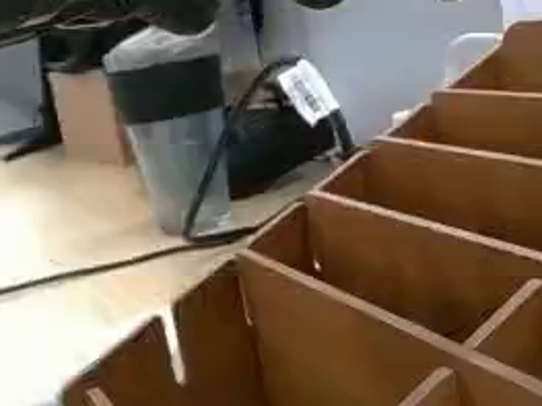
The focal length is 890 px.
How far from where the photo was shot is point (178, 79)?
0.635 m

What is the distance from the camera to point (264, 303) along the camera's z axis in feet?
0.746

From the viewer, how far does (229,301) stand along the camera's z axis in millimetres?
242

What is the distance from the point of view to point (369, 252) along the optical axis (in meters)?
0.215

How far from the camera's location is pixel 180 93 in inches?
25.14

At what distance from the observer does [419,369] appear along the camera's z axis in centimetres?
16.5

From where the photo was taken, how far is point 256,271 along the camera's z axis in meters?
0.227
